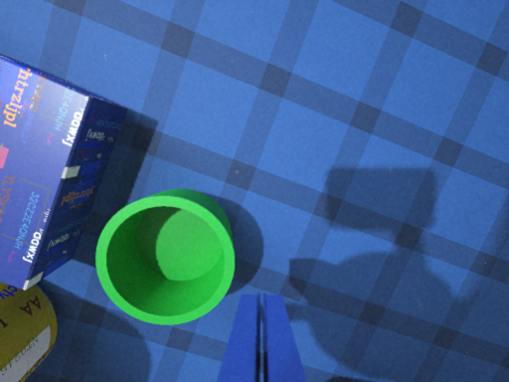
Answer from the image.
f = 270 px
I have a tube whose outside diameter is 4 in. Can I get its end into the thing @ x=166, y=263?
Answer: No
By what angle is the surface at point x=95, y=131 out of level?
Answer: ~90°
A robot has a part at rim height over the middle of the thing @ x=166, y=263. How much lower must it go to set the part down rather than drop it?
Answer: ~1 in
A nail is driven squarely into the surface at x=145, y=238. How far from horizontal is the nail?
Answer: ~90°
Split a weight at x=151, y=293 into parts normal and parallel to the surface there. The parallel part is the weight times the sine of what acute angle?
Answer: ~86°
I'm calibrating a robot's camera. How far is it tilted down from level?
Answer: ~80°
